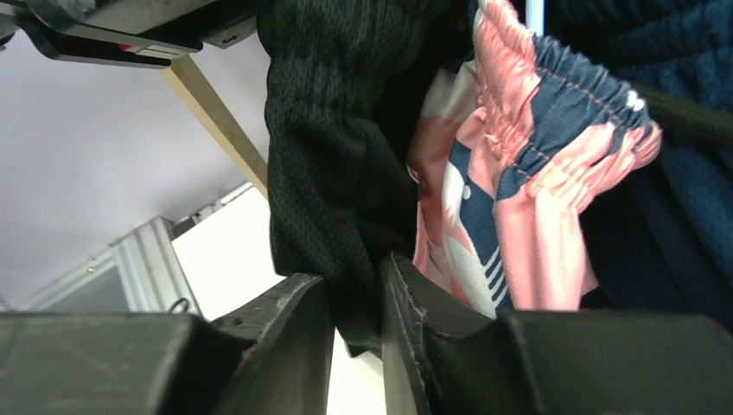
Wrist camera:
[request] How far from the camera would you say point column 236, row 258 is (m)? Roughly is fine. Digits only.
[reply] 0.56
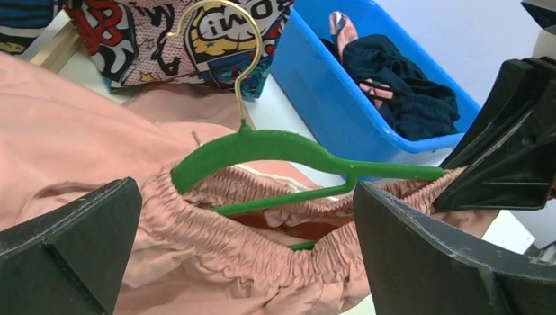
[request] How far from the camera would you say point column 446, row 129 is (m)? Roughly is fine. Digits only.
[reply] 0.58
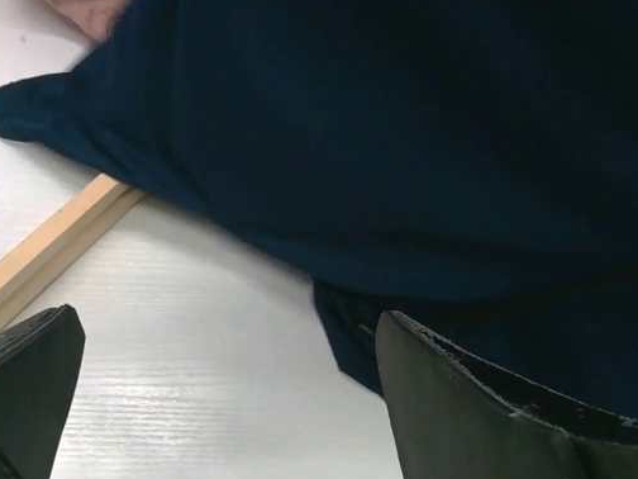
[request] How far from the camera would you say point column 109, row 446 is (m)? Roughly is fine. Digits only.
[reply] 0.28
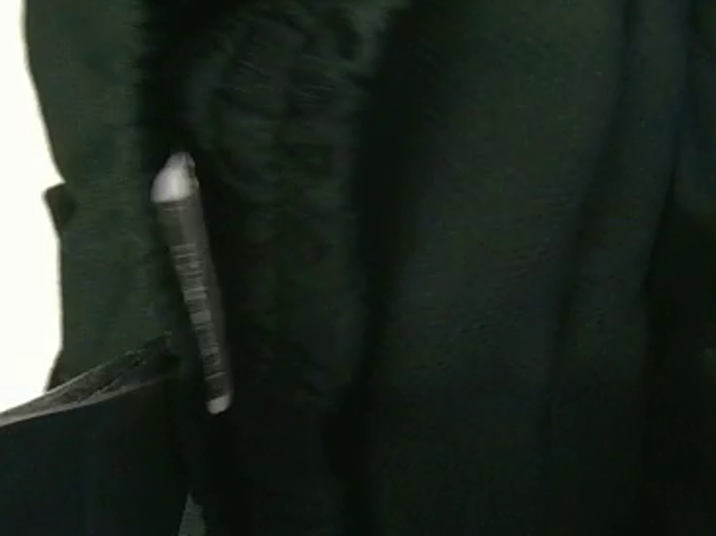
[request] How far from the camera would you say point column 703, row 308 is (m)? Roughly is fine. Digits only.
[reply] 0.15
